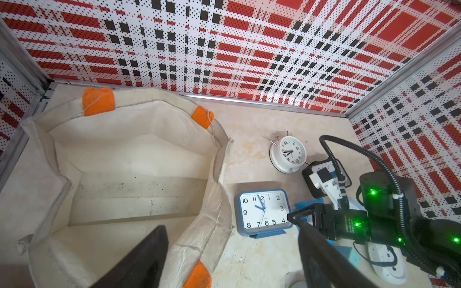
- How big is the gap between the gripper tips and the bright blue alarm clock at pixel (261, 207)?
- about 361 millimetres
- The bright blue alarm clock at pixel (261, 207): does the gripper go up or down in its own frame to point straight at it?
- down
